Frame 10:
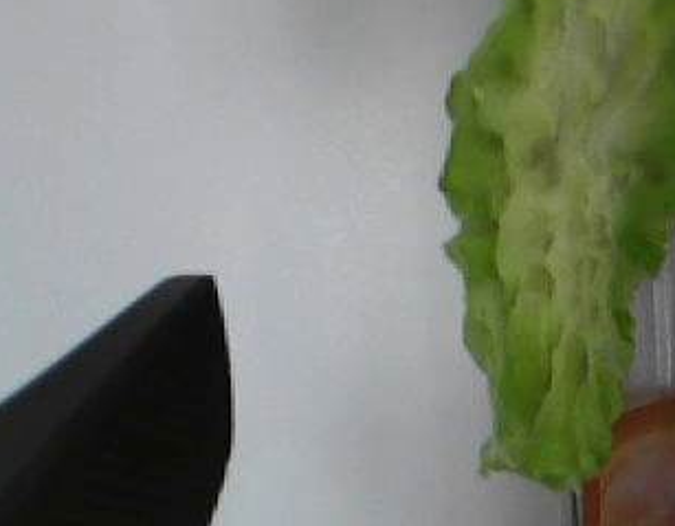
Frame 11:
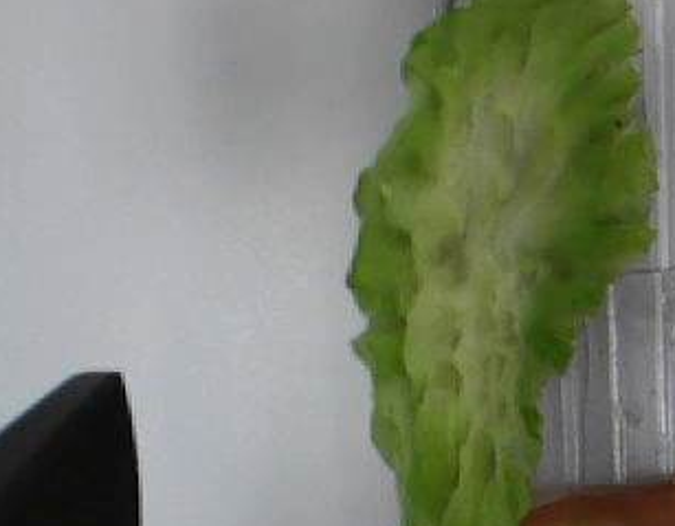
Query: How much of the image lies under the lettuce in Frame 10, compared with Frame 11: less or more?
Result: more
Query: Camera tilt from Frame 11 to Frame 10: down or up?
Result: down
